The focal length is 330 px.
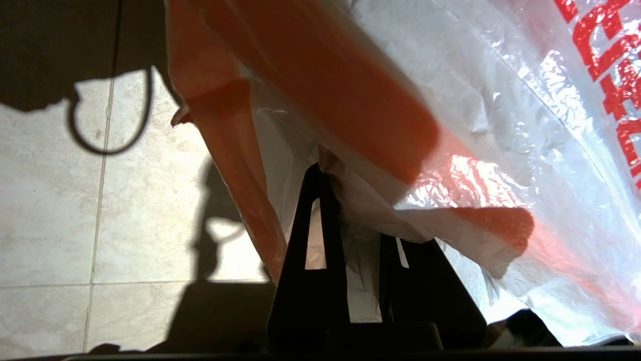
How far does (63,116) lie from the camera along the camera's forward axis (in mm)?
308

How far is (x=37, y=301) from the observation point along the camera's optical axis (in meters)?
0.379

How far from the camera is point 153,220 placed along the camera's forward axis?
39.3 centimetres

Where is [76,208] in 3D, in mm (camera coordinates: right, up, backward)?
(-262, -25, -351)

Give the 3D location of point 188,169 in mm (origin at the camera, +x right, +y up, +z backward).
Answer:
(-153, 19, -381)

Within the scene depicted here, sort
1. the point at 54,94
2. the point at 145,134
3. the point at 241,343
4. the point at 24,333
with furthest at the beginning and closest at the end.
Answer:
the point at 241,343, the point at 24,333, the point at 145,134, the point at 54,94

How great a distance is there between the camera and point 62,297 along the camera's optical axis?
0.389m

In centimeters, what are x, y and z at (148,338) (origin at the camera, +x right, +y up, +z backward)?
(-24.7, -22.0, -47.0)

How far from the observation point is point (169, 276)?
437 millimetres

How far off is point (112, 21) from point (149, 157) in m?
0.134

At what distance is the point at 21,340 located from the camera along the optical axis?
15.50 inches

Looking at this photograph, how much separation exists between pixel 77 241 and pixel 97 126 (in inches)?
5.54

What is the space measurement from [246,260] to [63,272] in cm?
21.6

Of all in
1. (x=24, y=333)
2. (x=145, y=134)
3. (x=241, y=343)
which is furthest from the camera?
(x=241, y=343)

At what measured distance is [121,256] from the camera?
1.305 ft

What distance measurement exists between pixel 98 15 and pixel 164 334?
0.419 m

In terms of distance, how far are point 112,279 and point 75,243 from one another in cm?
6.6

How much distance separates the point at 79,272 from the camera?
0.386 meters

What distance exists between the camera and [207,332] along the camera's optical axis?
1.683 ft

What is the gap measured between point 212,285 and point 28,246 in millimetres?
216

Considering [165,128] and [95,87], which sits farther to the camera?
[165,128]

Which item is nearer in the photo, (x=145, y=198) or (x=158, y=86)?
(x=158, y=86)
